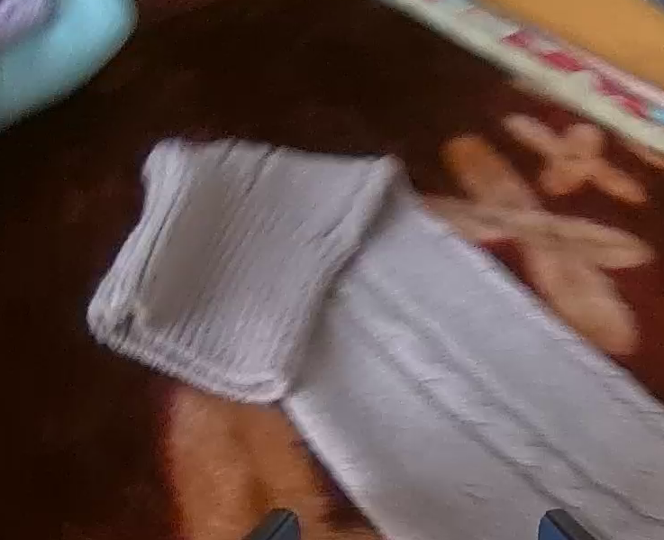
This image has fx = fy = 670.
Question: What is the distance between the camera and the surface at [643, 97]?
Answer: 46.2 centimetres.

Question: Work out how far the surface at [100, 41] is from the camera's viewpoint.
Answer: 28.6 centimetres.

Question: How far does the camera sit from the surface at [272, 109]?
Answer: 33.9 centimetres.

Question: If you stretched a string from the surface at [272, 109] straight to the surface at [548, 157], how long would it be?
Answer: 18.7 centimetres.

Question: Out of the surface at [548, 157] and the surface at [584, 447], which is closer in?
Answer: The surface at [584, 447].

